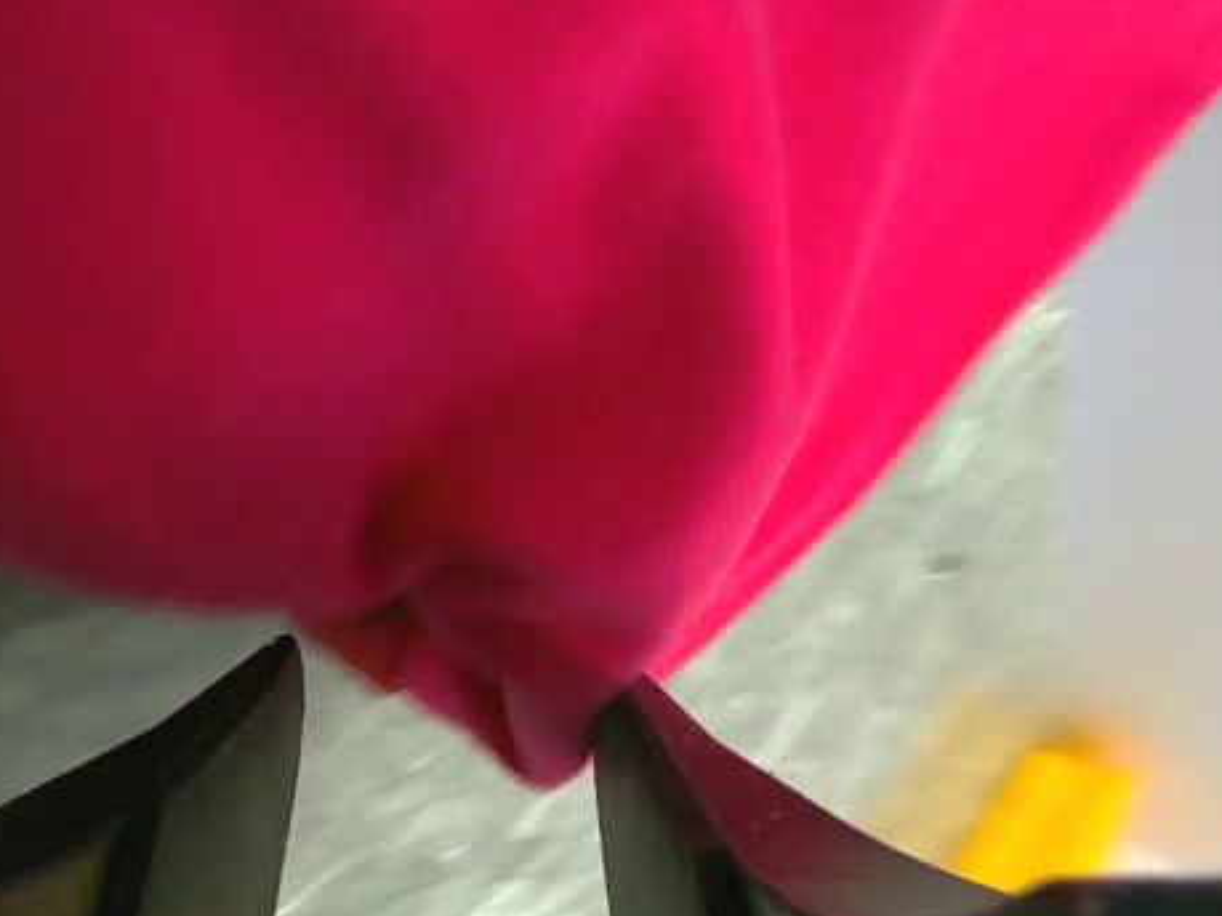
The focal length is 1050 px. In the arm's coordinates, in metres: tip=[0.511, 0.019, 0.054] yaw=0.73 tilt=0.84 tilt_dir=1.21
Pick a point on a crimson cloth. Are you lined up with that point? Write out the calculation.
Crimson cloth: pixel (440, 248)
Where the gripper would land if lowered straight down: (415, 652)
Error right in the image ≈ 0.004 m
Error up in the image ≈ 0.058 m
Image right, in the arm's axes = (cos(yaw), sin(yaw)) = (cos(0.73), sin(0.73)) = (0.745, 0.667)
Image up, in the arm's axes = (-sin(yaw), cos(yaw)) = (-0.667, 0.745)
Move = error right * image right + error up * image up = 0.004 * (0.745, 0.667) + 0.058 * (-0.667, 0.745) = (-0.036, 0.046) m
Target = tip + move = (0.511, 0.019) + (-0.036, 0.046) = (0.475, 0.065) m
Length of the move = sqrt((-0.036)^2 + 0.046^2) = 0.058 m
Lined up (within 0.02 m)? 0.058 >= 0.02, so no
